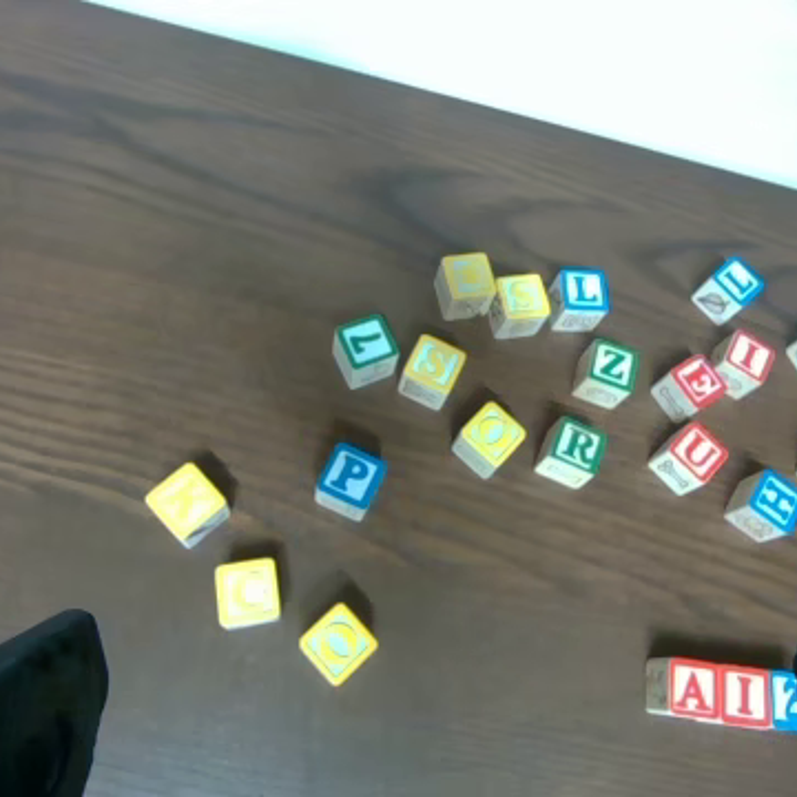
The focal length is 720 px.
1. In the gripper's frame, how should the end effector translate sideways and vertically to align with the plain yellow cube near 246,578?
left by 10.1 cm, down by 17.0 cm
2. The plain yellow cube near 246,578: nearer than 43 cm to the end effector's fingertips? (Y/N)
Y
